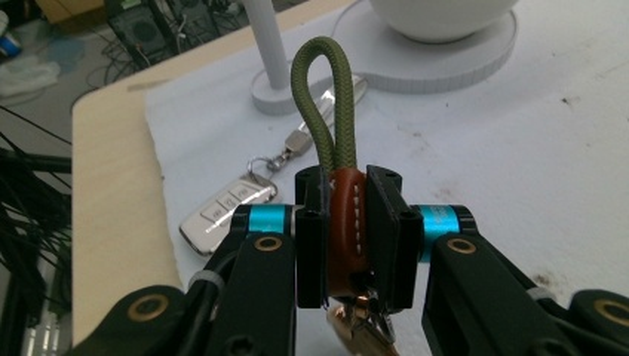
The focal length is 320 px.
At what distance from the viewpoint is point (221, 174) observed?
0.256 meters

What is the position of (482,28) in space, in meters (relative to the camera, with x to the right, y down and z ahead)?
(0.151, -0.134, 0.287)

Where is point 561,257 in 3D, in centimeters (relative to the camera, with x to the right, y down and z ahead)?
(13.8, 4.4, 17.9)

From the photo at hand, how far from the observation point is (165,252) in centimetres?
24.0

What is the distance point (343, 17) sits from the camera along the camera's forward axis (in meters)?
0.340

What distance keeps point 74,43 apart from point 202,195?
2270mm

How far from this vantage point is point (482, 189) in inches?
8.32

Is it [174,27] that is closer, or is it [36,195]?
[36,195]

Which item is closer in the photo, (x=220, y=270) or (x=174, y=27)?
(x=220, y=270)

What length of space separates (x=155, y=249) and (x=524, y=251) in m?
0.250

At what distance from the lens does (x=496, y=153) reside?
0.739 feet

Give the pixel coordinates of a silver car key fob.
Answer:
[226,212]

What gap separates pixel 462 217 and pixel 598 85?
256mm

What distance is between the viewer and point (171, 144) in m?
0.286

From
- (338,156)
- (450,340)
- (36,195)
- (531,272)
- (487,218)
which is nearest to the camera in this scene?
(450,340)

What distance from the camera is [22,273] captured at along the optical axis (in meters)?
0.886

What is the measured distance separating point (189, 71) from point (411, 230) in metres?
0.379

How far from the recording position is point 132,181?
291 millimetres
